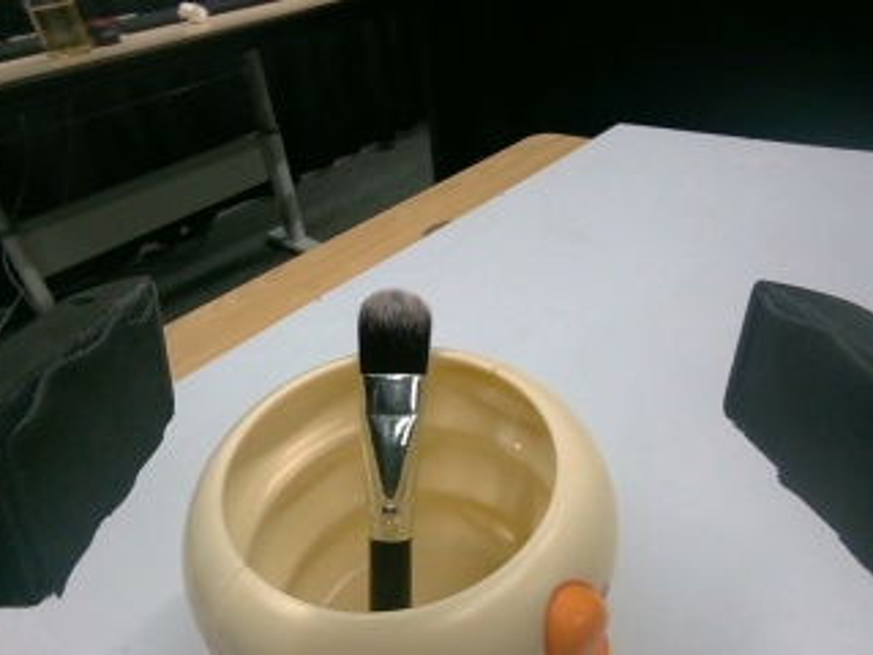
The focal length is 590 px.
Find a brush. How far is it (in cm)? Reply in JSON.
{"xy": [391, 315], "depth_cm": 16.6}
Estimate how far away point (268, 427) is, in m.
0.163
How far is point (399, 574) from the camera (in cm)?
15.9
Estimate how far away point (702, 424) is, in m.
0.267
